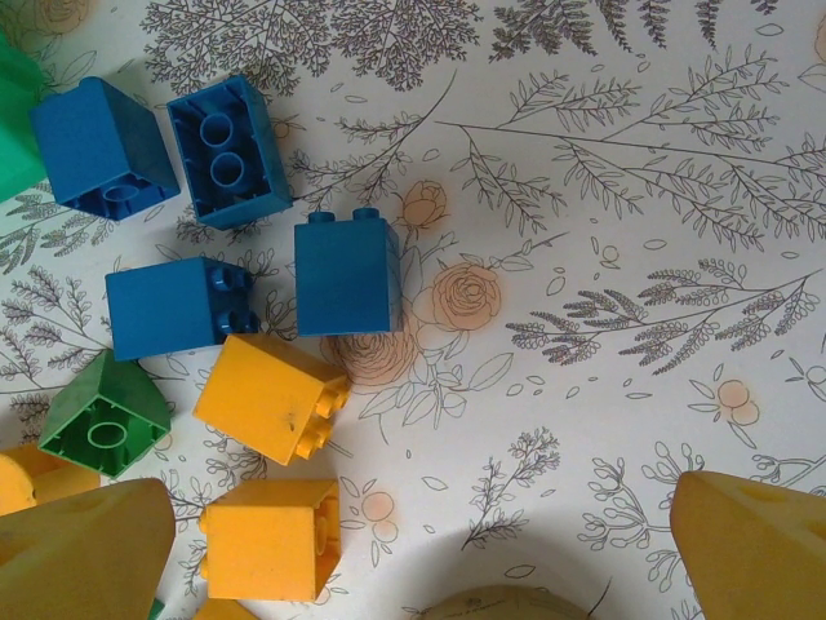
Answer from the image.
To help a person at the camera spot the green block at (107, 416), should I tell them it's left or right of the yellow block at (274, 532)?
left
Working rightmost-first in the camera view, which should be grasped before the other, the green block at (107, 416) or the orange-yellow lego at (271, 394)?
the orange-yellow lego
